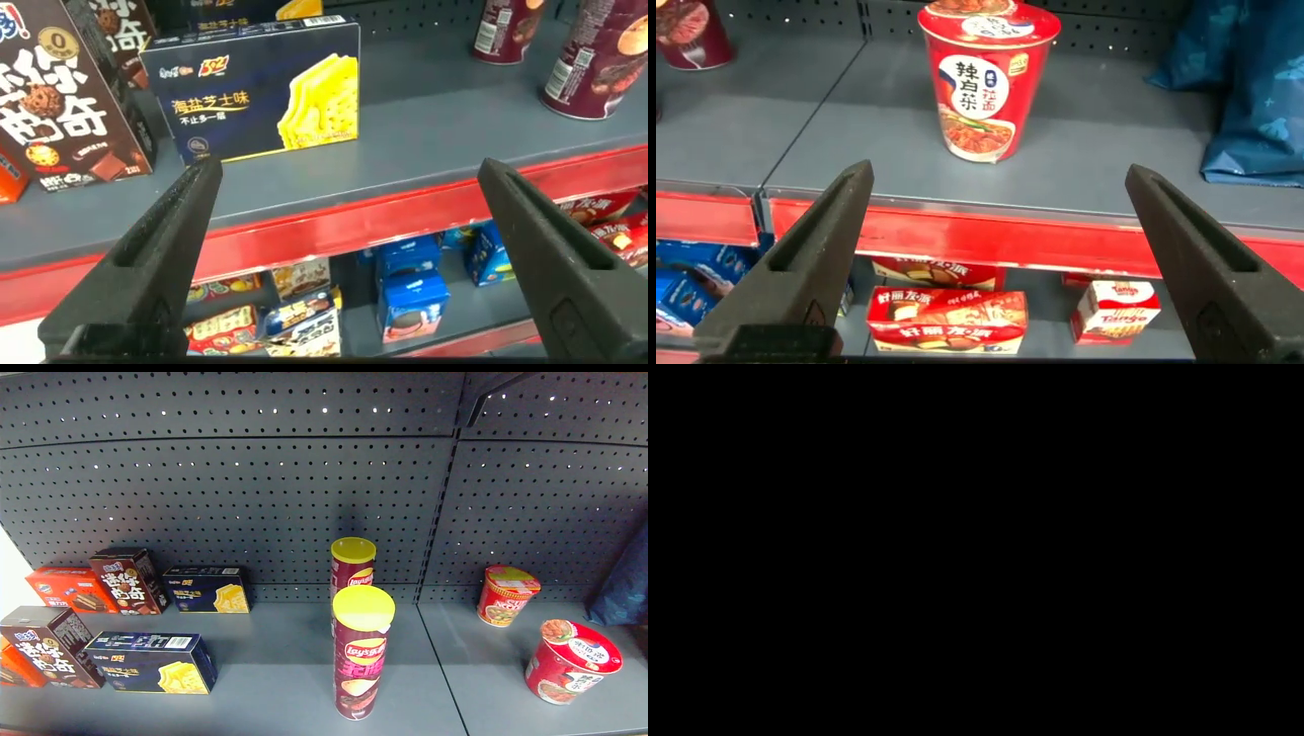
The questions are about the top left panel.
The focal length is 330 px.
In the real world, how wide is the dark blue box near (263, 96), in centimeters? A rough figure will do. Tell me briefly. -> The real width of the dark blue box near (263, 96) is roughly 10cm.
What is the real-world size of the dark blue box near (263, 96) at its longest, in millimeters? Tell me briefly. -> The estimate for the length of the dark blue box near (263, 96) is 155mm.
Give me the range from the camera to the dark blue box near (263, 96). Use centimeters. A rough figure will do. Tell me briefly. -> From where the picture was taken, the dark blue box near (263, 96) is about 26cm away.
